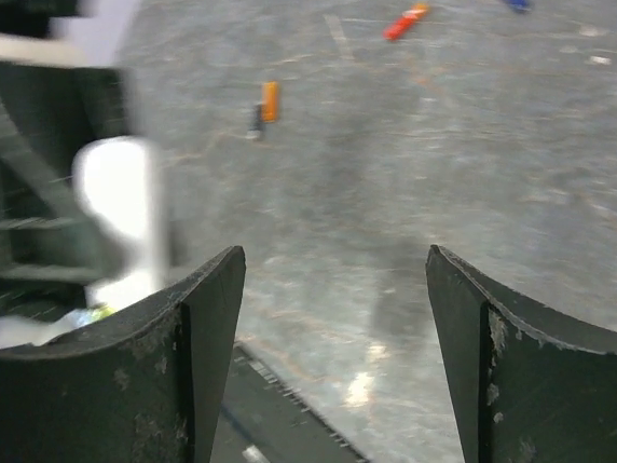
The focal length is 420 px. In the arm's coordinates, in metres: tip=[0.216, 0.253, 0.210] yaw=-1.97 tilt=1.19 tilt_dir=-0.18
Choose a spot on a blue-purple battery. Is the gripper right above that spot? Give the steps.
Blue-purple battery: pixel (520, 4)
Where the gripper would land: (462, 284)
Offset right in the image ≈ 0.067 m
Offset up in the image ≈ 0.214 m
Image right, in the arm's axes = (cos(yaw), sin(yaw)) = (cos(-1.97), sin(-1.97)) = (-0.389, -0.921)
Image up, in the arm's axes = (-sin(yaw), cos(yaw)) = (0.921, -0.389)
Move = offset right × image right + offset up × image up = 0.067 × (-0.389, -0.921) + 0.214 × (0.921, -0.389) = (0.171, -0.145) m
New position = tip + move = (0.216, 0.253) + (0.171, -0.145) = (0.387, 0.108) m
Distance to move = √(0.171² + (-0.145)²) = 0.224 m
Lined up (within 0.02 m)? 0.224 ≥ 0.02, so no
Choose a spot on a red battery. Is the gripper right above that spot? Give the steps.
Red battery: pixel (410, 17)
Where the gripper would land: (462, 284)
Offset right in the image ≈ -0.022 m
Offset up in the image ≈ 0.236 m
Image right, in the arm's axes = (cos(yaw), sin(yaw)) = (cos(-1.97), sin(-1.97)) = (-0.389, -0.921)
Image up, in the arm's axes = (-sin(yaw), cos(yaw)) = (0.921, -0.389)
Move = offset right × image right + offset up × image up = -0.022 × (-0.389, -0.921) + 0.236 × (0.921, -0.389) = (0.226, -0.072) m
New position = tip + move = (0.216, 0.253) + (0.226, -0.072) = (0.442, 0.181) m
Distance to move = √(0.226² + (-0.072)²) = 0.237 m
Lined up (within 0.02 m)? 0.237 ≥ 0.02, so no
